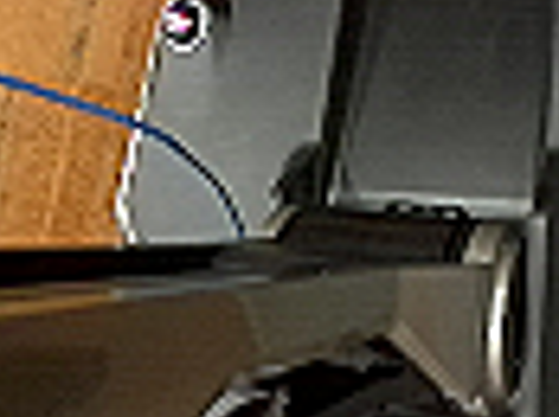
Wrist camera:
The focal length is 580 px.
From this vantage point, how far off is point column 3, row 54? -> about 129.3cm
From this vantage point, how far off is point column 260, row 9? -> about 56.5cm
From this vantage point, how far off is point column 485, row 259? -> about 32.5cm
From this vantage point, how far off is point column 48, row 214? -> about 116.3cm
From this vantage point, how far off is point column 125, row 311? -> about 16.0cm
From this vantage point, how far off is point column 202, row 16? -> about 58.7cm
